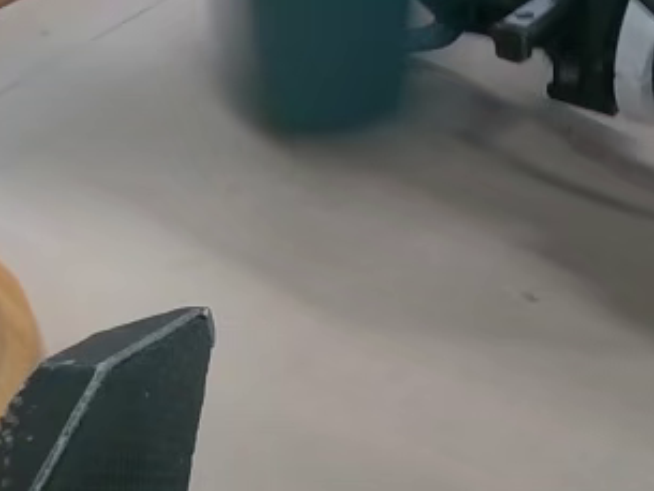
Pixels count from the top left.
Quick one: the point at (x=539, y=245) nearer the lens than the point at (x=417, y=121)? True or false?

True.

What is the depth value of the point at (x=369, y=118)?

~331 millimeters.

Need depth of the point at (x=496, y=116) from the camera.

~339 millimeters.

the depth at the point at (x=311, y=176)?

~313 millimeters.

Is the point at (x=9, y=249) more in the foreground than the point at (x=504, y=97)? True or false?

True.

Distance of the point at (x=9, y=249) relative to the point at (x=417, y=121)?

~156 millimeters.

